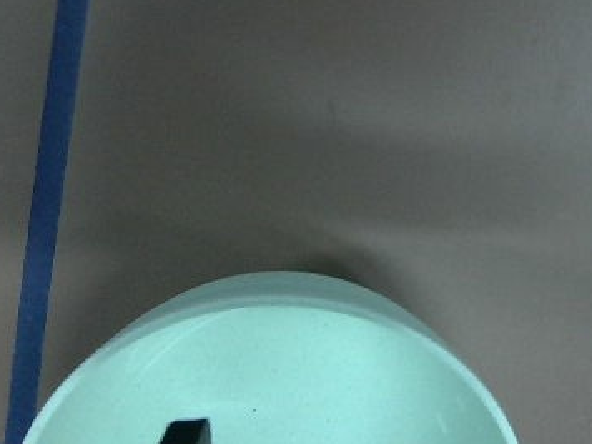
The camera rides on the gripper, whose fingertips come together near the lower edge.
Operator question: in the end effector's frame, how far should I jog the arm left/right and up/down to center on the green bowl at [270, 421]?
left 2.0 inches / down 1.8 inches
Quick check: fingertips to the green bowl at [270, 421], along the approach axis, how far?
approx. 4.1 inches
